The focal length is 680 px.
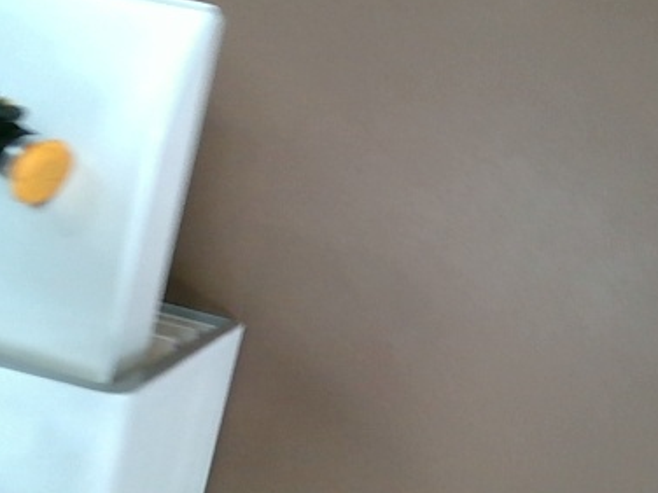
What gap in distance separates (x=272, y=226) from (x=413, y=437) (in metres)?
0.214

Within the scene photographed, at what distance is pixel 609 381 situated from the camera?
0.548 m

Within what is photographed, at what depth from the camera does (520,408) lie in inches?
21.84

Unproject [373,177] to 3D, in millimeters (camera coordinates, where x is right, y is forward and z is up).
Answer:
(36, 562, 56)

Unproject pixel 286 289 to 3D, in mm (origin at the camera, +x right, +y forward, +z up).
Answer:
(-36, 570, -36)

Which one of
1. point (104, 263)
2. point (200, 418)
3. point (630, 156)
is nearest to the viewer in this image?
point (104, 263)

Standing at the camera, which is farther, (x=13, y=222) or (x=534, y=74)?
(x=534, y=74)

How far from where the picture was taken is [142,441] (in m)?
0.342

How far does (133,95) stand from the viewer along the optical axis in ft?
1.198

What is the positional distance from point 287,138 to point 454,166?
13.8cm

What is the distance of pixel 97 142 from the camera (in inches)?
14.43

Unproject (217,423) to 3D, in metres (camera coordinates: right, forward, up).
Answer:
(-0.095, 0.572, -0.152)

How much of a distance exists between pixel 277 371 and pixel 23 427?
0.948 feet

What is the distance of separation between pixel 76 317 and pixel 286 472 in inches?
11.00

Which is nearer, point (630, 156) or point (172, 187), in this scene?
point (172, 187)

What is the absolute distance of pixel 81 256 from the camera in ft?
1.202

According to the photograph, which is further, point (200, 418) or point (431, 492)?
point (431, 492)

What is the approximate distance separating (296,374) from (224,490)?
0.400 feet

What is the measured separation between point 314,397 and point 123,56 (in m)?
0.324

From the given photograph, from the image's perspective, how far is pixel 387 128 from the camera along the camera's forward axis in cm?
56.0

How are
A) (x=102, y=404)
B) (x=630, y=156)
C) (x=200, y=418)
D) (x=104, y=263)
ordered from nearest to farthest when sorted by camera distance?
(x=102, y=404) < (x=104, y=263) < (x=200, y=418) < (x=630, y=156)

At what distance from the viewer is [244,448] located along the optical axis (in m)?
0.577

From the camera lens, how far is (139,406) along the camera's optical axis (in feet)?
1.046
